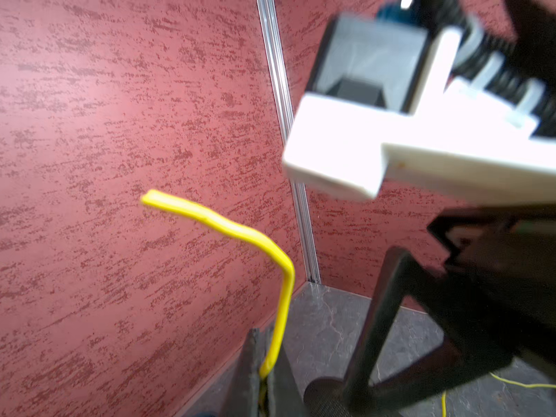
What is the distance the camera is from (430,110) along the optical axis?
0.216ft

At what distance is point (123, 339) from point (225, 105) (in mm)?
498

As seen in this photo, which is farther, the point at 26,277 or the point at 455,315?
the point at 26,277

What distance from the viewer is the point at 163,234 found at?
1.458 ft

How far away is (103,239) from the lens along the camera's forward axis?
0.368 metres

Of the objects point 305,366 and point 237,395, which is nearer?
point 237,395

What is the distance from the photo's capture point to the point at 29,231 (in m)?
0.300

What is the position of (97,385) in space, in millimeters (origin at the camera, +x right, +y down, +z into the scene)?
(-300, 275, 369)

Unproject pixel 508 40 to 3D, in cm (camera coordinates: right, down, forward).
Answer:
(7.3, -5.0, 8.0)

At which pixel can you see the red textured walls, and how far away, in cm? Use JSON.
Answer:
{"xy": [94, 108], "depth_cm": 35.3}

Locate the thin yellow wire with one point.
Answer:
[238, 231]

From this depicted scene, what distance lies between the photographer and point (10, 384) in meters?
0.292

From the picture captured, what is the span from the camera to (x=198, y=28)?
1.624 feet

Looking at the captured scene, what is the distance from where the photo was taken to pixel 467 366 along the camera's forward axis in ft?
0.383

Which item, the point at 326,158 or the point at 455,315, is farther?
the point at 455,315

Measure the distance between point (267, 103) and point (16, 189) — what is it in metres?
0.564

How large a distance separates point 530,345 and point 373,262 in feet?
2.099

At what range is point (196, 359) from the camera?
0.510 meters

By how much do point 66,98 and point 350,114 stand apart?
1.453ft
